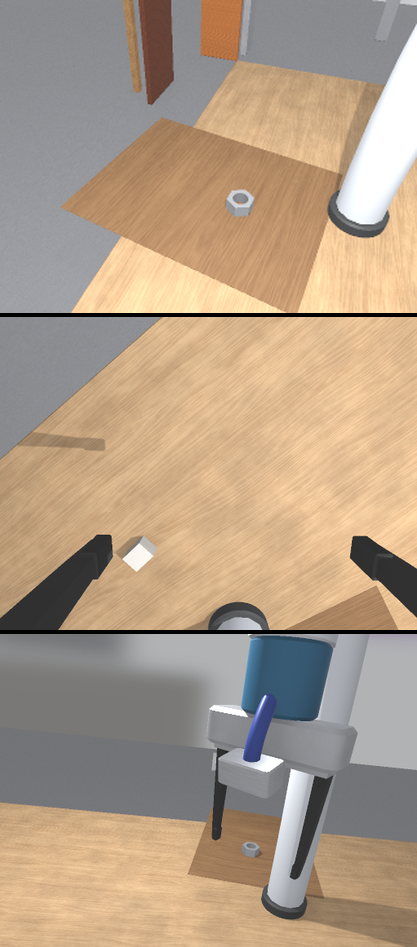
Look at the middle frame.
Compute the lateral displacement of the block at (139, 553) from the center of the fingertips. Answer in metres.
Left by 0.098m.
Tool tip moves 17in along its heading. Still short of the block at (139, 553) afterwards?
Nope.
